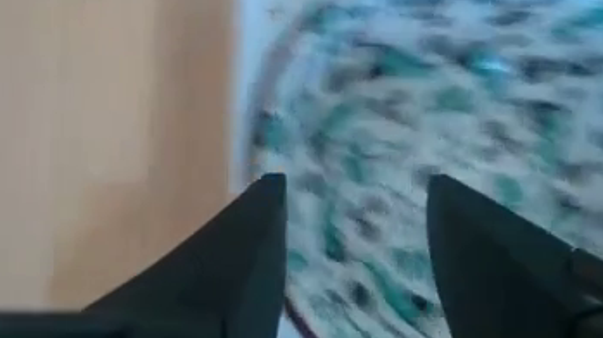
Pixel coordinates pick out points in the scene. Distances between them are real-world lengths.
### Let me check the distance from point (44, 226) to point (68, 135). Roughly is fine.
It comes to 5 cm.

### How far is point (479, 218) from where the picture was taken? Roughly is fine.
It's 9 cm away.

### Tell me how far into the scene point (44, 226) sits, measured from the camera. Roughly is fine.
About 31 cm from the camera.

### What's the z-distance of point (0, 249) from the camera? Roughly is fine.
30 cm or so.

### From this vantage point, how far off is point (128, 252)? Roughly is fine.
The camera is 32 cm from point (128, 252).

### Depth check: is point (254, 257) in front of point (68, 135) from the camera's point of view? Write 1 for yes and 0 for no.
1

### I want to know how far point (0, 249) is from point (254, 257). Roughly is fine.
Roughly 27 cm in a straight line.

### Depth reading at point (18, 68)? Roughly is fine.
31 cm or so.

